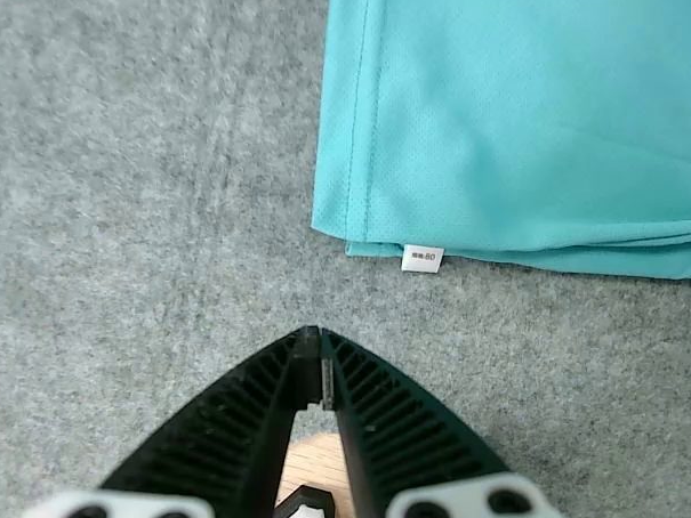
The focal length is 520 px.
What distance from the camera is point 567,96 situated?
18.3 centimetres

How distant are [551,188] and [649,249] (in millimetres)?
44

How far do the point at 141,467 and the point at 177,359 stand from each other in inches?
5.16

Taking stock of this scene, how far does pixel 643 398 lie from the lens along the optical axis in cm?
20.7

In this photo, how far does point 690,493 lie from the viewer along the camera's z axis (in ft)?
0.707

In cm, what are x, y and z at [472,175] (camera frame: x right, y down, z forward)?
(4.5, -3.0, 18.6)

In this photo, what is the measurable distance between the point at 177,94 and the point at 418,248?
0.340 ft

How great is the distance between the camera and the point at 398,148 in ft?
0.614

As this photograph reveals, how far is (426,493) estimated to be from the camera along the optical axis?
76 millimetres

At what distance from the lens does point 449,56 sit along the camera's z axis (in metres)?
0.182

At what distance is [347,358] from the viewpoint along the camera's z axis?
0.117 m

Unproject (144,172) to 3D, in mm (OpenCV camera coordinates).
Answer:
(-75, -32, 193)

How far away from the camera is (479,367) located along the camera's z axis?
0.205 metres

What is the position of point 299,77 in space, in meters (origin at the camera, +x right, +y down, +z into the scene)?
(-0.016, -0.065, 0.184)

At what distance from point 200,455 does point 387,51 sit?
0.483ft

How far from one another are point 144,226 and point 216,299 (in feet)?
0.128

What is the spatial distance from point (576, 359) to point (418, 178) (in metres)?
0.095

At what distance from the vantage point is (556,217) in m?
0.186
